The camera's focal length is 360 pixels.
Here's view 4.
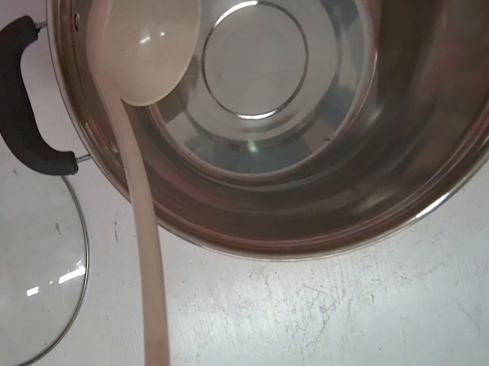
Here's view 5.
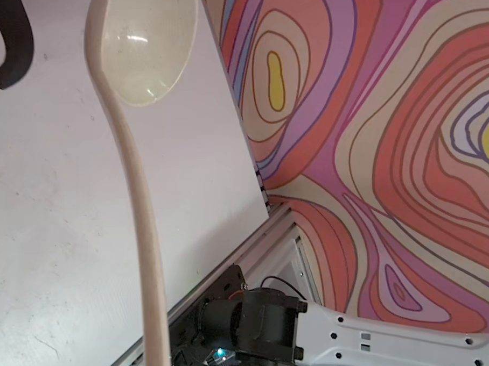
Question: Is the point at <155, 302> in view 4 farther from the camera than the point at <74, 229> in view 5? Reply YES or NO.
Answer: NO

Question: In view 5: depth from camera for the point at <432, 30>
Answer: 22.0 inches

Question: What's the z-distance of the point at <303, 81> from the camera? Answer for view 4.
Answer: 13.2 inches

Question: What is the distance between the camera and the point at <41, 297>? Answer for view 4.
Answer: 12.4 inches

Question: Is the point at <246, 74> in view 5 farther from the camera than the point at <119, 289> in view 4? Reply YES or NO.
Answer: YES

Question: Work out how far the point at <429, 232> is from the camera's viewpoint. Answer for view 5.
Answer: 25.5 inches

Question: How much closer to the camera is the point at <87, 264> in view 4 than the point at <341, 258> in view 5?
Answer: 16.7 inches

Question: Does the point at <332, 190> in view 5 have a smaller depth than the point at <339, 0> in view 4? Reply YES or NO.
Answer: NO

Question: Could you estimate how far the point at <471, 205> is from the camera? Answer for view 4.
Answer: 14.0 inches

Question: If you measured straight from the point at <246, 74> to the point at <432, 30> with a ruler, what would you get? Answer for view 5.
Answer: 11.1 inches

